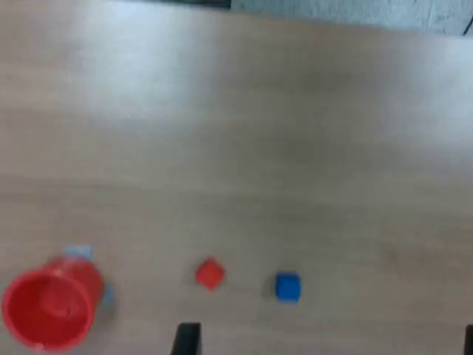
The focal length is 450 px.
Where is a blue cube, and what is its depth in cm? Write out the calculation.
Position in the image: (288, 281)
Edge pixels: (288, 272), (288, 302)
Apparent size = 302 − 272 = 30 px
True size ≈ 3.7 cm
Depth = focal length × true size / apparent size = 450 × 3.7 / 30 = 55.5 cm
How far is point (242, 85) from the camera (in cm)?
51.8
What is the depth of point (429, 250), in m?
0.560
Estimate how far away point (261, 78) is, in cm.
51.8
